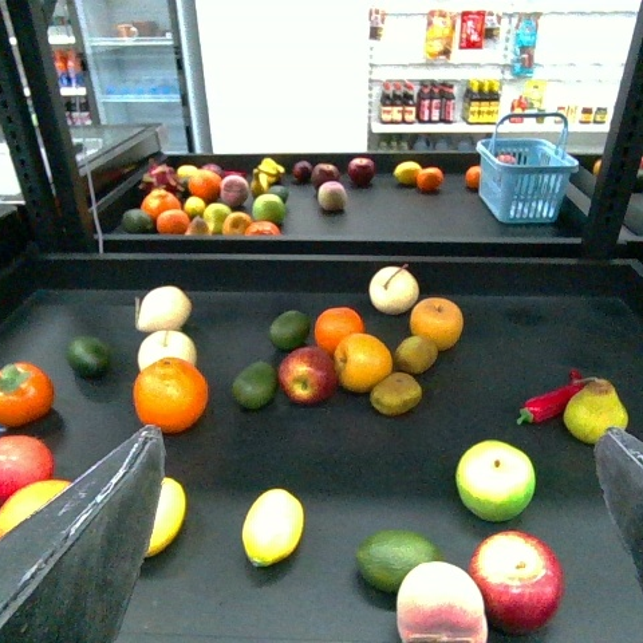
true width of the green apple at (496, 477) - 0.08 m
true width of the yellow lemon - 0.06 m
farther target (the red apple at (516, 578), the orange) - the orange
